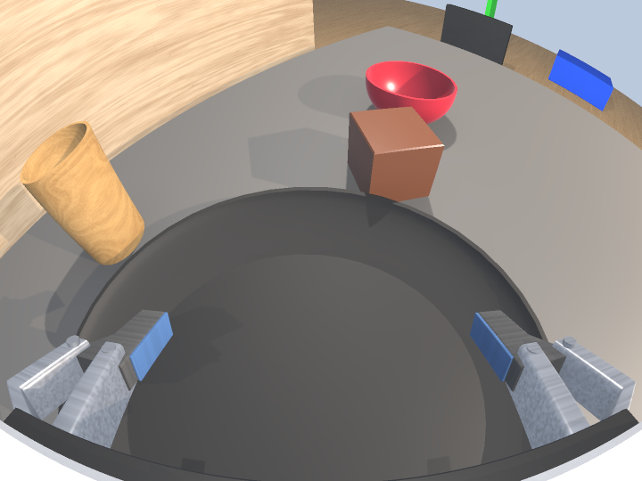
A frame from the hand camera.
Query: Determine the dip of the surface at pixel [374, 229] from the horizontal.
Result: 24°
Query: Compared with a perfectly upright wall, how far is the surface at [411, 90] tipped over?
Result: 37°
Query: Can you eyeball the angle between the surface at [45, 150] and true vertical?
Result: 2°
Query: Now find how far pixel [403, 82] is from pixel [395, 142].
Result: 0.165 meters
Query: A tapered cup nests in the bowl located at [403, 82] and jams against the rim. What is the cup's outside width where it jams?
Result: 0.083 meters
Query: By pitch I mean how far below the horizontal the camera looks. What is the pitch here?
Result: 55°
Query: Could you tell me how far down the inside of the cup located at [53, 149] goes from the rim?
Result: 0.084 meters
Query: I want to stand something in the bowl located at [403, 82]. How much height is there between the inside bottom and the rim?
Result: 0.038 meters
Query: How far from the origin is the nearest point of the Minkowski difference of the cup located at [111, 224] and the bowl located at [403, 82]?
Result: 0.218 meters
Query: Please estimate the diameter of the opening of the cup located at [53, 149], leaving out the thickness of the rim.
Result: 0.052 meters
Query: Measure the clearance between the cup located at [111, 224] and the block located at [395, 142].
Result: 0.164 meters
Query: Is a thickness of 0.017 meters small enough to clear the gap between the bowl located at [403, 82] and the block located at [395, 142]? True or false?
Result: True
